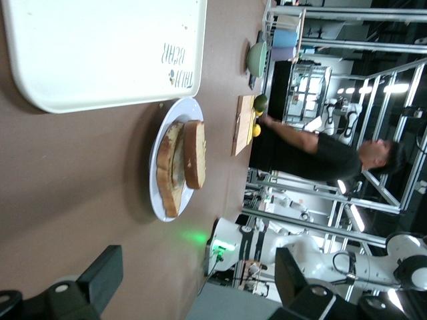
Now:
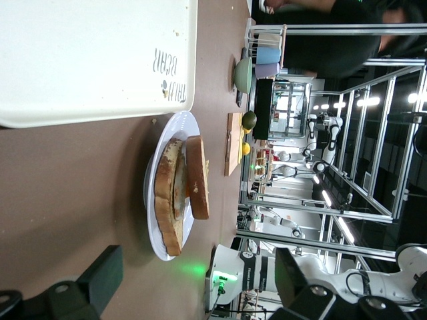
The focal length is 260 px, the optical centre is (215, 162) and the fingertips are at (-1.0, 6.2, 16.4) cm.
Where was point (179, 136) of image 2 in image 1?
[181, 119]
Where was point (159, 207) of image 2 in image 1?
[159, 177]
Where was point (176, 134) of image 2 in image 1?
[179, 117]
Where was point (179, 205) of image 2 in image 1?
[177, 177]
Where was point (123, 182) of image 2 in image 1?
[131, 154]
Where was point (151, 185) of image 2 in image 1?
[153, 158]
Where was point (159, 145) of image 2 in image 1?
[162, 126]
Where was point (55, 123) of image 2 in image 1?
[83, 109]
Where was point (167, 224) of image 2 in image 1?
[166, 191]
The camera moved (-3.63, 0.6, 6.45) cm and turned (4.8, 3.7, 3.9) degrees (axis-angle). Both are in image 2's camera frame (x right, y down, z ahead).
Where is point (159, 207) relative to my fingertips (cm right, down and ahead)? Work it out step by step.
Same point in image 1: (159, 177)
Lens distortion: small
Corrected for the turn = (159, 177) rotated by (-4.8, -3.7, -3.9) degrees = (143, 204)
Parallax in x = 143 - 159 = -16 px
Pixels from centre = 143 - 215 = -72 px
Depth = (focal length × move right - pixels from centre × move ahead) / parallax = (260 × (-3.63) - (-72) × 6.45) / (-16) = (-943.8 - (-464.4)) / (-16) = -479.4 / (-16) = 30.0 cm
Right of the camera = (x - centre x) × depth / focal length = (159 - 215) × 30.0 / 260 = -6.5 cm
Down from the camera = (y - centre y) × depth / focal length = (207 - 162) × 30.0 / 260 = 5.2 cm
From the fingertips = (right, down, depth) - fingertips = (-6.5, 5.2, 30.0) - (-1.0, 6.2, 16.4) = (-5.5, -1.0, 13.6) cm
Would closing now pinch that exact spot? no
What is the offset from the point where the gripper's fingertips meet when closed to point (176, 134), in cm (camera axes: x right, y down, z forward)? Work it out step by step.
Same point in image 1: (179, 117)
Lens distortion: small
Corrected for the turn = (179, 117) rotated by (-4.8, -3.7, -3.9) degrees = (160, 142)
Parallax in x = 160 - 176 = -16 px
Pixels from centre = 160 - 215 = -55 px
Depth = (focal length × move right - pixels from centre × move ahead) / parallax = (260 × (-3.63) - (-55) × 6.45) / (-16) = (-943.8 - (-354.75)) / (-16) = -589.05 / (-16) = 36.8 cm
Right of the camera ≈ -5.6 cm
Down from the camera ≈ -4.1 cm
From the fingertips = (right, down, depth) - fingertips = (-5.6, -4.1, 36.8) - (-1.0, 6.2, 16.4) = (-4.6, -10.3, 20.4) cm
Would closing now pinch that exact spot? no
